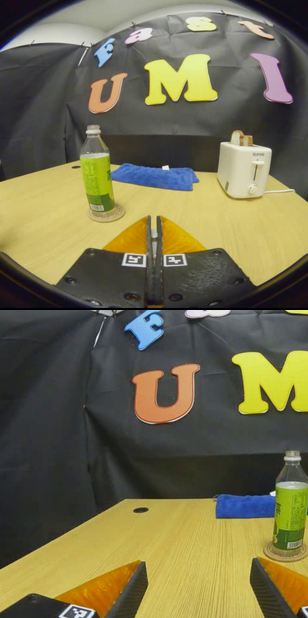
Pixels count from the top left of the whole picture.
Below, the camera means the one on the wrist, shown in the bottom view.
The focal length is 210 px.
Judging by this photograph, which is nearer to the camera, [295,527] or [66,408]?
[295,527]

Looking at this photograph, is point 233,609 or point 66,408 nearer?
point 233,609

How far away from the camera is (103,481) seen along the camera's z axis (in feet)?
2.933

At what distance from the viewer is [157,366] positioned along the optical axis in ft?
2.643

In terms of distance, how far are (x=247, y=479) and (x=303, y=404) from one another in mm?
377

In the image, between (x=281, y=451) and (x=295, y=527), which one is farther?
(x=281, y=451)

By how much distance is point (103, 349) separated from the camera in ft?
3.018

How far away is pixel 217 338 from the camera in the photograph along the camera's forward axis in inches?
26.63

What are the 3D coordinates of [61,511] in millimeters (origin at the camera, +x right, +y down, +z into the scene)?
(-394, 210, 765)

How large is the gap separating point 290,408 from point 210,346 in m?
0.444

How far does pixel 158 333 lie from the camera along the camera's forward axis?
829 mm

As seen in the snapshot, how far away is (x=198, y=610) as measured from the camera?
0.620 feet

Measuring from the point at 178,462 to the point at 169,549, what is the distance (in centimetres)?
43.5

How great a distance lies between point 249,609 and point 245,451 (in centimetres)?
57.3

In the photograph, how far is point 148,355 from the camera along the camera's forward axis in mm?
830

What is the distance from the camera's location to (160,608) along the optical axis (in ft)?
0.672

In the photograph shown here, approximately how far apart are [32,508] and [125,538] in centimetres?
46.7

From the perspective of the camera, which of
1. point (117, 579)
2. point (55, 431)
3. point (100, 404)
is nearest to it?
point (117, 579)

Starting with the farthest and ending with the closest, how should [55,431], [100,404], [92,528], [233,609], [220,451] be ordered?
[100,404], [55,431], [220,451], [92,528], [233,609]

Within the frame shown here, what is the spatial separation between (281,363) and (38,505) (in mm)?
1098

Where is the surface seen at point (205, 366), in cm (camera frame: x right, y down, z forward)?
(18.2, -44.4, 70.8)

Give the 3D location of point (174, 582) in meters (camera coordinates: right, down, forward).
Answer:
(0.022, 0.205, 0.263)

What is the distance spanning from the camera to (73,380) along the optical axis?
85.2 cm
